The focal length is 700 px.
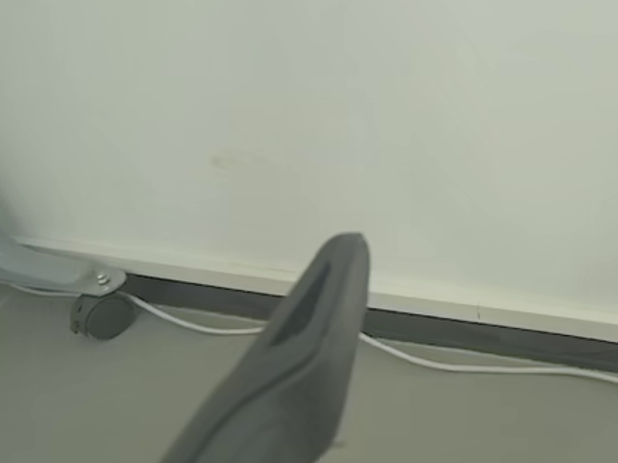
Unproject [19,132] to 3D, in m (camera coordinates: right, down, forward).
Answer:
(-0.341, -0.122, 0.941)

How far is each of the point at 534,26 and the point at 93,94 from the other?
509mm

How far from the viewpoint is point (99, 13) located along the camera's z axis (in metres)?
0.754

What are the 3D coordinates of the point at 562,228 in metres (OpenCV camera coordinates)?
(0.236, -0.001, 0.632)

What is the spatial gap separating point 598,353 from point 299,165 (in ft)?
1.229

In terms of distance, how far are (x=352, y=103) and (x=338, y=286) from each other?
58.1 centimetres

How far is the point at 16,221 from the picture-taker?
3.509 feet

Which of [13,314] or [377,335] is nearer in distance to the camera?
[377,335]

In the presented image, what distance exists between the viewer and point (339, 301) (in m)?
0.097

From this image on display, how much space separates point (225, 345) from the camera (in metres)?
0.901

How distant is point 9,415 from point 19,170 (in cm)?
30.1

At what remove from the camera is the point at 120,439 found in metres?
0.824

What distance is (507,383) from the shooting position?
73.4 centimetres

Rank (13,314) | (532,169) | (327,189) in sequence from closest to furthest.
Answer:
(532,169)
(327,189)
(13,314)

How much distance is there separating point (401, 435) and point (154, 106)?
434mm

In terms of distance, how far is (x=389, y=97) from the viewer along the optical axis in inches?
25.20

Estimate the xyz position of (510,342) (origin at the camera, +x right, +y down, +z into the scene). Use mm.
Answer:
(217, 125, 751)

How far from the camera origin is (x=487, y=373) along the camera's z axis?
751 mm

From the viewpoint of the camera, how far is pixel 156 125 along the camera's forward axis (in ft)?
2.682

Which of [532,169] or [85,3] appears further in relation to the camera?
[85,3]

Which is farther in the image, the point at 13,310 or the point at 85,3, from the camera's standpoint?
the point at 13,310

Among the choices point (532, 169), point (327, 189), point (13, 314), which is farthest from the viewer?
point (13, 314)

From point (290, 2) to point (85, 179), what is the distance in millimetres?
417
